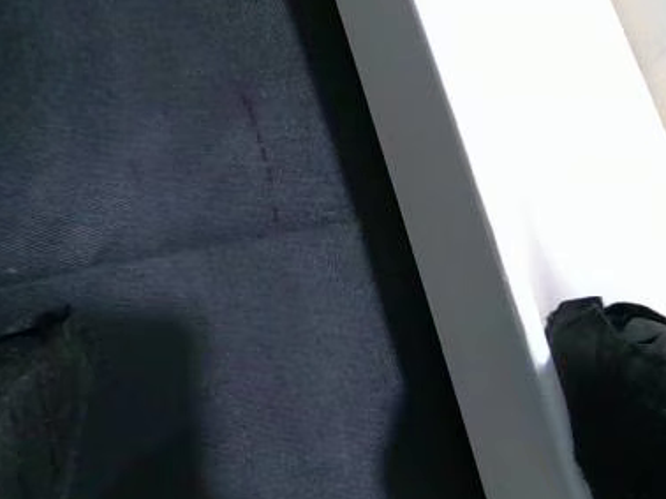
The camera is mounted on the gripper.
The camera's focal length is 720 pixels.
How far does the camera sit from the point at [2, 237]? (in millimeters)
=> 128 mm
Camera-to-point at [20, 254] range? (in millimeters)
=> 128 mm
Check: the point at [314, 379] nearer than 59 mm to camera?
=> no
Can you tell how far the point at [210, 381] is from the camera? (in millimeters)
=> 130 mm
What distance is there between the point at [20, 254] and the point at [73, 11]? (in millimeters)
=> 51 mm
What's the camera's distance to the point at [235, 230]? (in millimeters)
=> 137 mm
